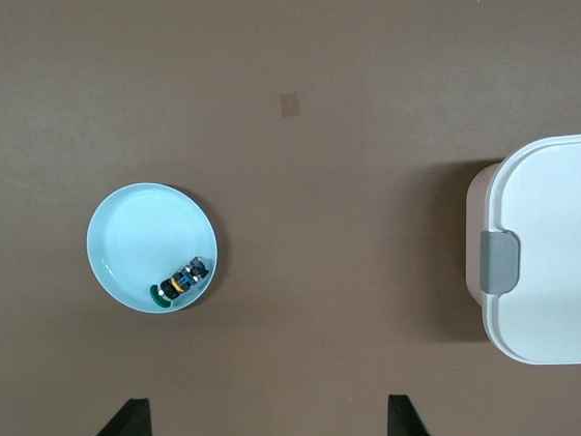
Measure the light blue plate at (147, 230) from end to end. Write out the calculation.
Real size: about 18.2 cm
Opposite edges: (152, 183), (152, 312)
Size in the image = 312 - 183 = 129 px
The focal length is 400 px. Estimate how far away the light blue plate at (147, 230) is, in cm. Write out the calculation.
Distance = focal length * real size / size in the image = 400 * 18.2 / 129 = 56.4 cm
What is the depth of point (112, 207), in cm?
55.8
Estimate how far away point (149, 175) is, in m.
0.55
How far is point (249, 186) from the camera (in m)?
0.55
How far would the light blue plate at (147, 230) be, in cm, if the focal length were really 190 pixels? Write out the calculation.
Distance = focal length * real size / size in the image = 190 * 18.2 / 129 = 26.8 cm
